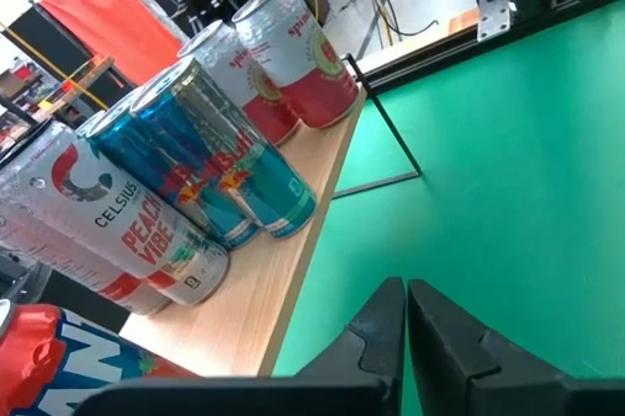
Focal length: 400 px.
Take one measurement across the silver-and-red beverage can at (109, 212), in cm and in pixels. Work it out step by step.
Real span ≈ 5.5 cm
Opposite edges: (88, 249), (131, 176)
Apparent span = sqrt((131 - 88)^2 + (249 - 176)^2) = 85 px
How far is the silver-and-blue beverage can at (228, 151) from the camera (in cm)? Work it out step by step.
Real span ≈ 4.8 cm
Opposite edges: (201, 177), (254, 129)
Apparent span = sqrt((254 - 201)^2 + (177 - 129)^2) = 72 px
Distance = focal length * real span / apparent span = 400 * 4.8 / 72 = 26.7 cm
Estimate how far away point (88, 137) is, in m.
0.259
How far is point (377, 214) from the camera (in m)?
0.518
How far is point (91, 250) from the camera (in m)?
0.267
